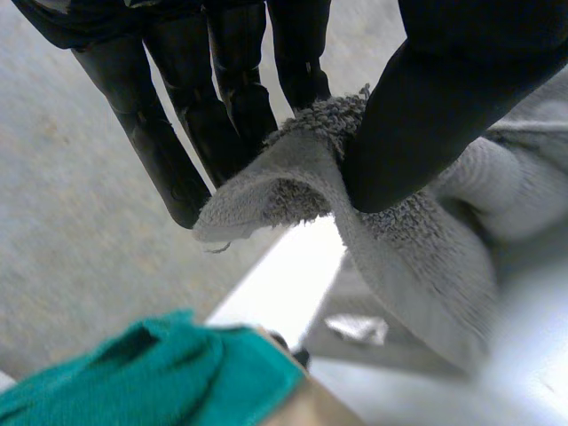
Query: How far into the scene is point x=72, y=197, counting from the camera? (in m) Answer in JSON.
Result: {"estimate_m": 0.558}
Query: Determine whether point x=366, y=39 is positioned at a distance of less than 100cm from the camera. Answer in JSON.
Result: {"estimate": true}
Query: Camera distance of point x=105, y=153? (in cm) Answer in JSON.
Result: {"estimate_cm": 57.0}
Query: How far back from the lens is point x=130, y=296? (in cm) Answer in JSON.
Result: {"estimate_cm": 59.4}
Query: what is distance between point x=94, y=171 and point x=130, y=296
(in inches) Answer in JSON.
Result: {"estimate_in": 8.6}
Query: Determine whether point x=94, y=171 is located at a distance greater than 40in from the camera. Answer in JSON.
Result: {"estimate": false}
